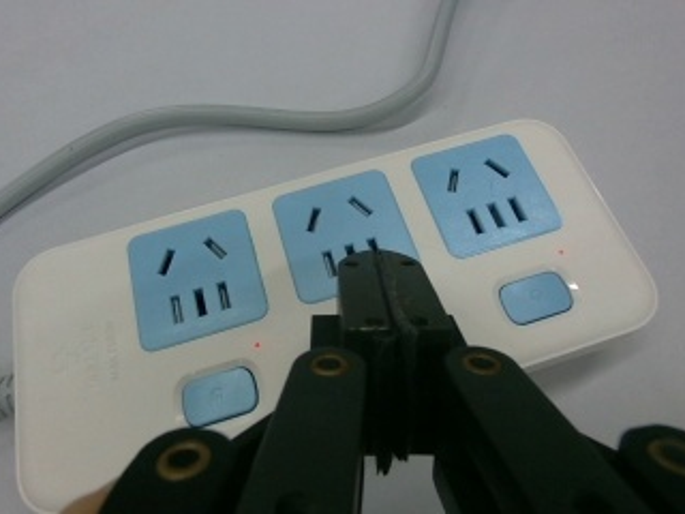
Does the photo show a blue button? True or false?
True
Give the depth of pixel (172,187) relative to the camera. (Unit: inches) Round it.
7 inches
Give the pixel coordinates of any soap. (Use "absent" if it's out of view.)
absent
